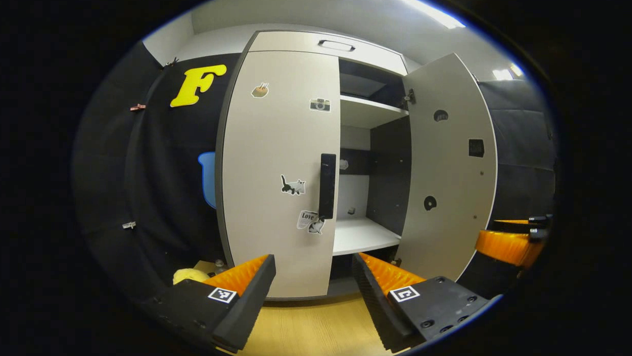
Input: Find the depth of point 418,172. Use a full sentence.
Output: From the look of it, point 418,172 is 39 centimetres from the camera.
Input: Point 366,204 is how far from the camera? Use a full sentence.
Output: The range from the camera to point 366,204 is 72 centimetres.
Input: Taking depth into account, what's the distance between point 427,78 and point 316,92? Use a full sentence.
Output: From point 427,78 to point 316,92 it is 32 centimetres.
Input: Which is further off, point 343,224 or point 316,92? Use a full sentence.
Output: Looking at point 343,224 and point 316,92, the one further back is point 343,224.
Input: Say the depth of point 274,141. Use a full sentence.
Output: From the viewpoint of this photo, point 274,141 is 32 centimetres away.
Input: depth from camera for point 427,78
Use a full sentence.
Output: The image puts point 427,78 at a depth of 28 centimetres.
